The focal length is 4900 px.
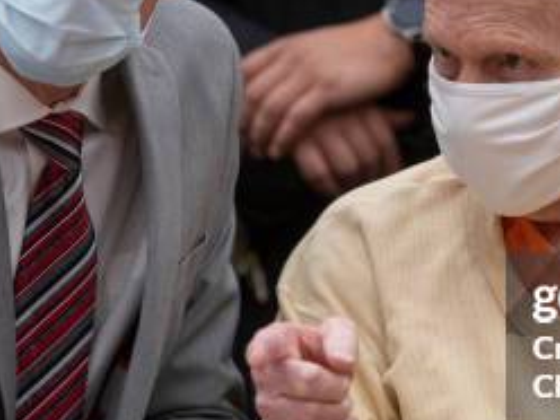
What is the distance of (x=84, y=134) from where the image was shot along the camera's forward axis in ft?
18.2

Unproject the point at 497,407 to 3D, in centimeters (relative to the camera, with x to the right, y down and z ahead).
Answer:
(24, 21, 529)

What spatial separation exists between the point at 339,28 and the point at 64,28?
4.77 feet

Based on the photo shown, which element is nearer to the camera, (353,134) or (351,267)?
(351,267)

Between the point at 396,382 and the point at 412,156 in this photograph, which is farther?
the point at 412,156

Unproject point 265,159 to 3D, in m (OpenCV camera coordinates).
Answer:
(-0.02, -0.07, 6.75)

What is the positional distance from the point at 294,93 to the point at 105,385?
1185 mm

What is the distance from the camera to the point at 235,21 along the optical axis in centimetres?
691

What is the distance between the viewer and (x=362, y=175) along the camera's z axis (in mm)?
6659

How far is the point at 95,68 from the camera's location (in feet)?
17.8

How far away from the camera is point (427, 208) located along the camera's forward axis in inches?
219

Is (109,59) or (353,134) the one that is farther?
(353,134)

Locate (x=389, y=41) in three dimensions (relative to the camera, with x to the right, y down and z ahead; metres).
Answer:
(0.15, -0.23, 6.61)

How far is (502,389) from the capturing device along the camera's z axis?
532cm

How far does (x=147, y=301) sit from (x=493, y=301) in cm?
38

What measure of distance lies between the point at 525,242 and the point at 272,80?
3.85 feet

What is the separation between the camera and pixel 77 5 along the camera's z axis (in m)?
5.26

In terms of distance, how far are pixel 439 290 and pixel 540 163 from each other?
0.18 metres

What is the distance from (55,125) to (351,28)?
1.26m

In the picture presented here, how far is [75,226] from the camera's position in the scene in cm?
540

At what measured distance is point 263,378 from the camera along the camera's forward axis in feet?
15.1
